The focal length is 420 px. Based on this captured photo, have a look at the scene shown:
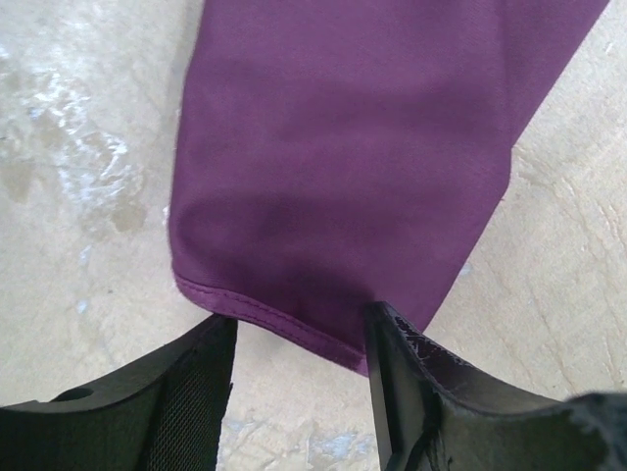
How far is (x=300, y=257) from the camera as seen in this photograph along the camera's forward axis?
0.15 metres

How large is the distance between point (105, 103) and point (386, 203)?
3.87 inches

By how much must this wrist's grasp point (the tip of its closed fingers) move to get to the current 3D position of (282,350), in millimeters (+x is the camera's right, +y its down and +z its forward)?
(-11, 24, 37)

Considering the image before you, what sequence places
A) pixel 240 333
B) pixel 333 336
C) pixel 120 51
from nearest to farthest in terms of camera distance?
pixel 120 51 < pixel 333 336 < pixel 240 333

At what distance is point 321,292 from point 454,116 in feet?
0.25

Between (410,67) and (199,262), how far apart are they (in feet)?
0.31

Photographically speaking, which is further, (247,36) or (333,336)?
(333,336)

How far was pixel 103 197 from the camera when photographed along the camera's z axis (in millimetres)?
150

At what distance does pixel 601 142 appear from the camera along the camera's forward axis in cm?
15.7

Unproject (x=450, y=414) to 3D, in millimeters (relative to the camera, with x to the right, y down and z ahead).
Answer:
(20, 27, 61)

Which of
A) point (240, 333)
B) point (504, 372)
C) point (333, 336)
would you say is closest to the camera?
point (333, 336)

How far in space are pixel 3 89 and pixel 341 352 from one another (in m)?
0.14

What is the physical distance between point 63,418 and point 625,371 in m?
0.25

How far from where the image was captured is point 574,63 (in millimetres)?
144

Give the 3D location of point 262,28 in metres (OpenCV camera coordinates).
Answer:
(-0.015, -0.061, 0.126)

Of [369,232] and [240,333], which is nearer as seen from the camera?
[369,232]

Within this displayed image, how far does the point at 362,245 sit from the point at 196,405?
79 millimetres

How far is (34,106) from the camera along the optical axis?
0.14 metres

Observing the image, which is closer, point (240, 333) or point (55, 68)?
point (55, 68)

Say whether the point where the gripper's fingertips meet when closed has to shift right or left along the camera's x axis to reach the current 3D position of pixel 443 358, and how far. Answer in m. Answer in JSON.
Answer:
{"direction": "right", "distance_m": 0.032}

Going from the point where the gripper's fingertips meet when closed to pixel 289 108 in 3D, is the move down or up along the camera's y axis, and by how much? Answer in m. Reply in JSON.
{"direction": "up", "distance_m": 0.067}

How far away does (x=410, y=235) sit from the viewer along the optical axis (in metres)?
0.15

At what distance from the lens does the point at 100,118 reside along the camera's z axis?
0.458ft

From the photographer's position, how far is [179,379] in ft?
0.28

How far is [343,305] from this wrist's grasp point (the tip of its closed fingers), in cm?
1.5

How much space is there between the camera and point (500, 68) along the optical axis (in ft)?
0.44

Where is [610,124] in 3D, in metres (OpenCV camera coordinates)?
(0.113, -0.042, 0.155)
